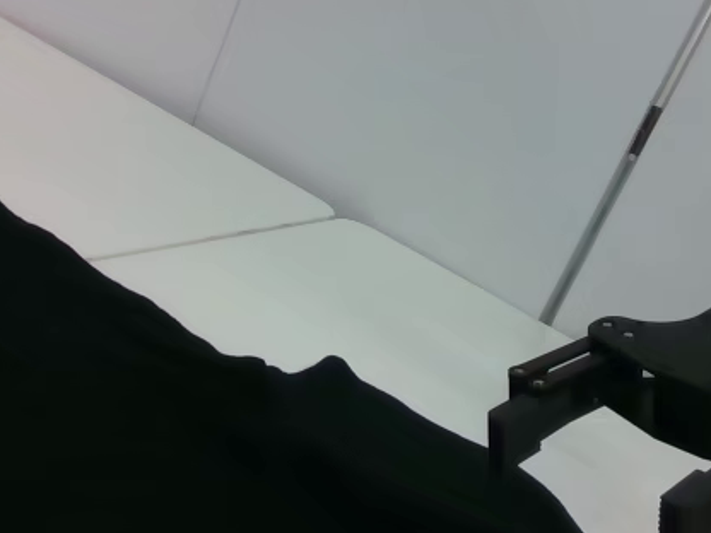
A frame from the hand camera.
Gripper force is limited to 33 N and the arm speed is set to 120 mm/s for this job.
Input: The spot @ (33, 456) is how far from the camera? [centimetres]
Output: Roughly 40.6cm.
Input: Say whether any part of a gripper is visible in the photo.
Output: Yes, part of a black gripper is visible on the right side.
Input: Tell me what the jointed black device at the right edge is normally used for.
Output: It is normally used for grasping and holding objects.
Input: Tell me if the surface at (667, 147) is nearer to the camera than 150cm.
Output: Yes.
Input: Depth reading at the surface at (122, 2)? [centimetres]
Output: Roughly 100.4cm.
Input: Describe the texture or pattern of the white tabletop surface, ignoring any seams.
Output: Smooth and plain
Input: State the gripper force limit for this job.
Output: 33 N
